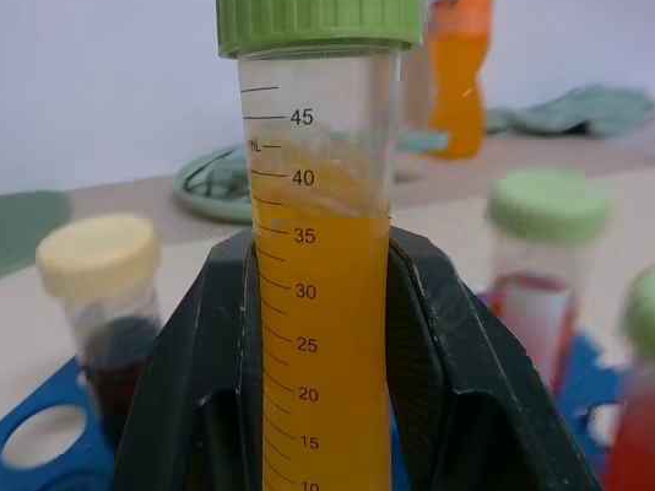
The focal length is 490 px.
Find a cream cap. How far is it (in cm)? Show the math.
Position in the image: (95, 259)
Edge pixels: (41, 273), (157, 242)
Size in the image = √((157 - 41)² + (273 - 242)²) = 120 px
True size ≈ 3.4 cm
Distance = focal length × true size / size in the image = 490 × 3.4 / 120 = 13.9 cm
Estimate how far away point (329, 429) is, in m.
0.09
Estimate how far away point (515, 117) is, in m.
0.58
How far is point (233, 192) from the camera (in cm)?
45.3
